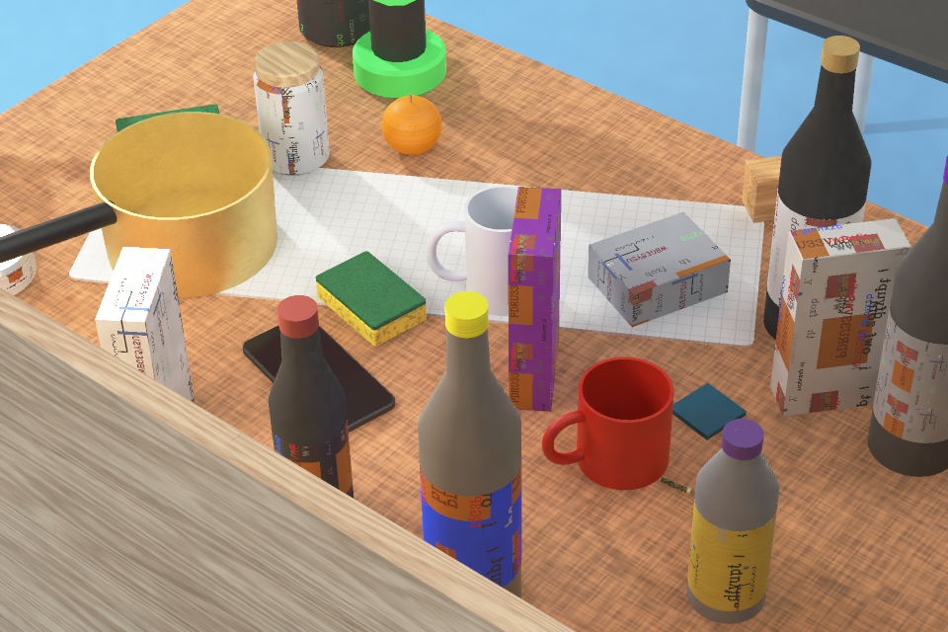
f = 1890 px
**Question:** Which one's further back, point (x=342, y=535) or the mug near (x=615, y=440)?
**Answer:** mug near (x=615, y=440)

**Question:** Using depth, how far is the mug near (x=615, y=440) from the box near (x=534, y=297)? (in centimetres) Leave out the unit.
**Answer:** 14

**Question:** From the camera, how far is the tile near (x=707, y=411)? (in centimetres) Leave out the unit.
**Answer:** 165

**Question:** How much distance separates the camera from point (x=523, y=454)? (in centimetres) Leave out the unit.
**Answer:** 162

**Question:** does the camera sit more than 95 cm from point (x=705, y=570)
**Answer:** Yes.

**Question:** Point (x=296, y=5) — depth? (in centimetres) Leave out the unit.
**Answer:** 217

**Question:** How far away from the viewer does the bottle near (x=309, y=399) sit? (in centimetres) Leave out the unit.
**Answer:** 145

